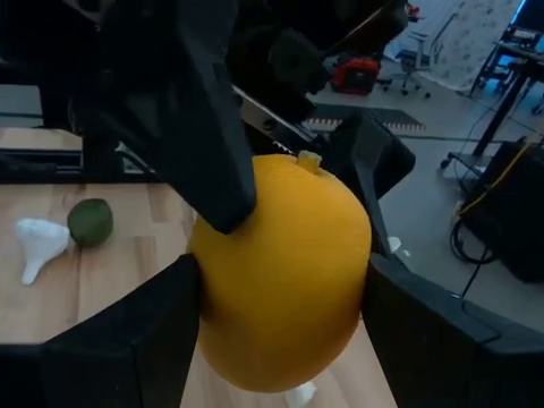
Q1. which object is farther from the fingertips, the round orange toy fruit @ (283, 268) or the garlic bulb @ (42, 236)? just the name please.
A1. The garlic bulb

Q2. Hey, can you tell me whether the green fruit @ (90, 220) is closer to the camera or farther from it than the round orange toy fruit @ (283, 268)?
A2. Farther

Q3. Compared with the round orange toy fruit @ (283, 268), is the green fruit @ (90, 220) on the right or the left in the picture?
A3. Left

